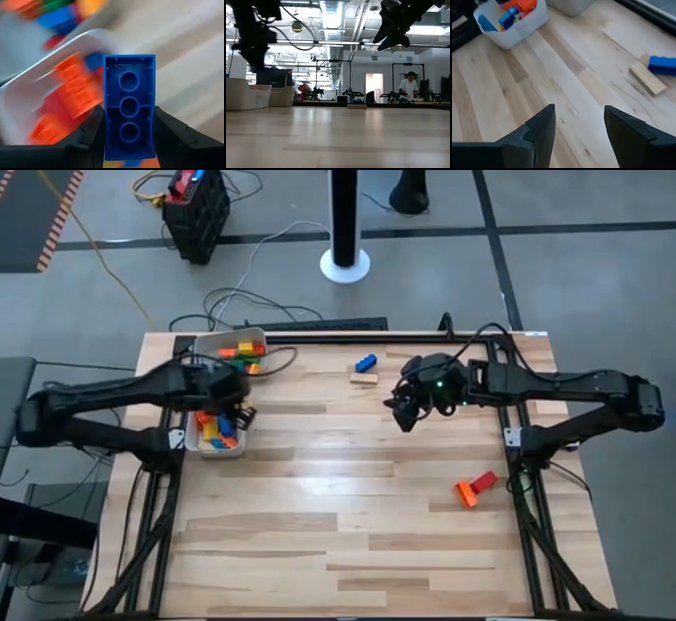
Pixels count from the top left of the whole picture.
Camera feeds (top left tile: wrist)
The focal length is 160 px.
How long is the long blue block at x=129, y=96 physically? Around 6.4 centimeters long.
the long blue block at x=129, y=96 how wide I'd say 3.0 centimeters.
Guess how far the long blue block at x=129, y=96 is from the lens. 10.0 centimeters.
